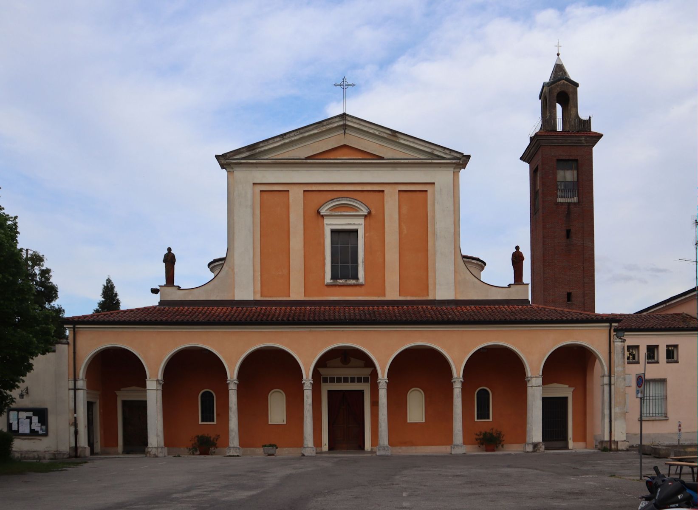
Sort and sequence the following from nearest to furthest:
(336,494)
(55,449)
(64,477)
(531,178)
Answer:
(336,494) < (64,477) < (55,449) < (531,178)

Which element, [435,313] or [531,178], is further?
[531,178]

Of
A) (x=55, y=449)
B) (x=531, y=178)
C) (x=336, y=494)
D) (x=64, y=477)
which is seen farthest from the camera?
(x=531, y=178)

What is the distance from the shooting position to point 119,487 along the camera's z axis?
18203mm

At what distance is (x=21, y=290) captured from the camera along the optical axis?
22109 mm

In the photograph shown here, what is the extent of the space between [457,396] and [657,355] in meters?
10.0

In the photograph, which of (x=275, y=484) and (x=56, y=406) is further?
(x=56, y=406)

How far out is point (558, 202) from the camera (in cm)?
4131

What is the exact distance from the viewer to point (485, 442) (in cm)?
2880

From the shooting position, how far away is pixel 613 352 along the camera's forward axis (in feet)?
92.7

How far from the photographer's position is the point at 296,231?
3033cm

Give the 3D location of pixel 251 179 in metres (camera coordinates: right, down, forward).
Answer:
(-3.64, -2.81, 30.56)

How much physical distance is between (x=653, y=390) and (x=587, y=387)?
181 inches

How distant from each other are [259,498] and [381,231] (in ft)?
53.1

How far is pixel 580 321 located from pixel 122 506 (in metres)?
18.3

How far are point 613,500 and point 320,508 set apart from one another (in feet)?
17.7

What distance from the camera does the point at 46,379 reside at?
27.5 meters

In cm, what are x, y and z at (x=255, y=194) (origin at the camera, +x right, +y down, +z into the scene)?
(-348, -226, 3053)

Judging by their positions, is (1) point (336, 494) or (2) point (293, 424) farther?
(2) point (293, 424)

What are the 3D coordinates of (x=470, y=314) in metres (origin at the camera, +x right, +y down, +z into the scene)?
(4.25, 2.10, 28.67)

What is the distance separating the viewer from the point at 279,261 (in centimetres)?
3034

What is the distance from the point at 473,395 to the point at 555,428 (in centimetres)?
331

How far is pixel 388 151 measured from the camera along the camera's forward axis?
3103cm
